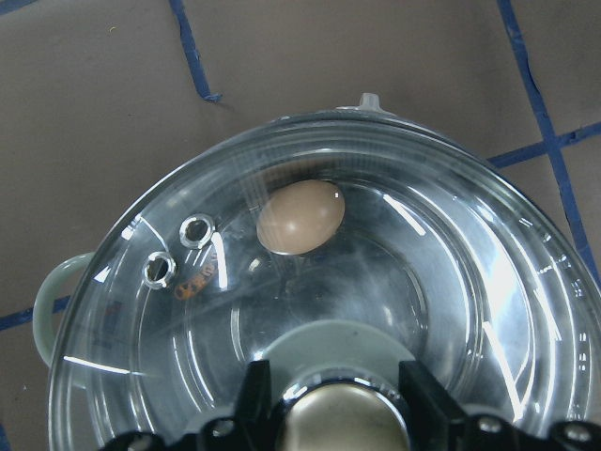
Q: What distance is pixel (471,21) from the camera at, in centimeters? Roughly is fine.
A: Roughly 33 centimeters
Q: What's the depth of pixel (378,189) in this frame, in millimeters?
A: Roughly 243 millimeters
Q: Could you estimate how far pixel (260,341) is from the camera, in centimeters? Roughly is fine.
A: Roughly 29 centimeters
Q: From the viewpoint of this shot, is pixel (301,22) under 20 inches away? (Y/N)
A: Y
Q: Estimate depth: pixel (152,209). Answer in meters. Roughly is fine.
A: Roughly 0.21 meters
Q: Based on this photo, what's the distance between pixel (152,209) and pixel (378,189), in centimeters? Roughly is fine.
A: Roughly 12 centimeters
